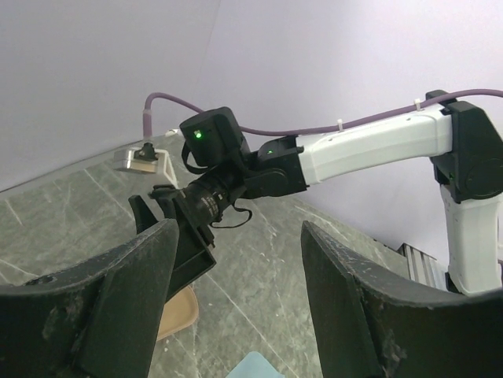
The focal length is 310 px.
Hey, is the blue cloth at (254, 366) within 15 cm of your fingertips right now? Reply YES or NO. NO
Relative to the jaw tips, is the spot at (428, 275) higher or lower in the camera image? lower
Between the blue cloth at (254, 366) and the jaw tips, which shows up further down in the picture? the blue cloth at (254, 366)
